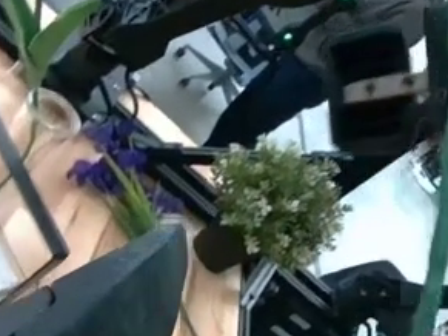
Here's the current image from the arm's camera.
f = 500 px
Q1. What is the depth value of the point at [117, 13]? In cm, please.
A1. Roughly 62.9 cm

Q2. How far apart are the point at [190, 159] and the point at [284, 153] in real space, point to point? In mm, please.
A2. Roughly 153 mm

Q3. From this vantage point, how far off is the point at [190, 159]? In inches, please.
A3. Roughly 29.0 in

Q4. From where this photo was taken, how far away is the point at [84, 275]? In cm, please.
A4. Roughly 8.3 cm

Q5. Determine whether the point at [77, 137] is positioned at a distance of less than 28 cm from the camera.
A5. No

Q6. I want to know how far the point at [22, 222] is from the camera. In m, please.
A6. Roughly 0.303 m

